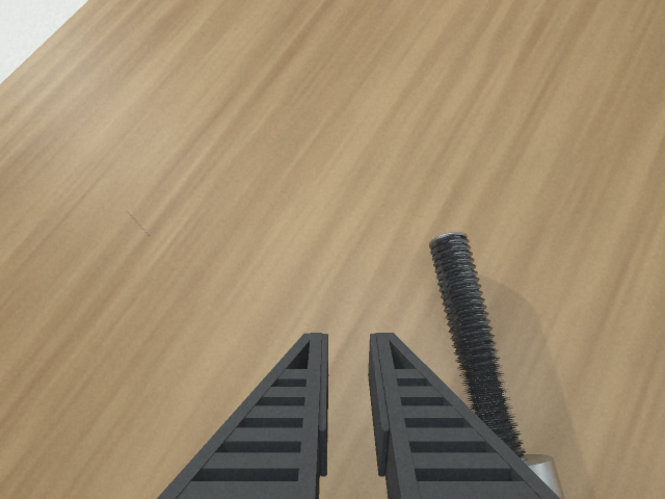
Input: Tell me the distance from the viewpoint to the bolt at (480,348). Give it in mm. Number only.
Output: 107
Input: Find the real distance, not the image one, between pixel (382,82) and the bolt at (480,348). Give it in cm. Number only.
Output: 11.0
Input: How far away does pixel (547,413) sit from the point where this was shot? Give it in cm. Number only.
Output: 11.3
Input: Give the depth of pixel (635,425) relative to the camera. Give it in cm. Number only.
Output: 10.9
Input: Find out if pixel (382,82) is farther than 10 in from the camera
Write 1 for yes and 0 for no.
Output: 0
